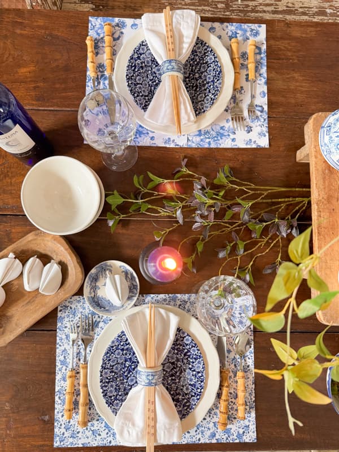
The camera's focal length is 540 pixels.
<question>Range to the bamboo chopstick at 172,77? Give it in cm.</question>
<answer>108.2 cm</answer>
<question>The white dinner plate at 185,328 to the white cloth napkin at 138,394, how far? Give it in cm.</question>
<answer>15.7 cm</answer>
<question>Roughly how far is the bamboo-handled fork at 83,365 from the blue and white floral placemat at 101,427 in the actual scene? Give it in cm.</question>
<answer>13.0 cm</answer>
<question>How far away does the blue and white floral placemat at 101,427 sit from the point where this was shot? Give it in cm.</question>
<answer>107.7 cm</answer>
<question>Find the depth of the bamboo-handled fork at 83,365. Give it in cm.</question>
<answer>107.1 cm</answer>
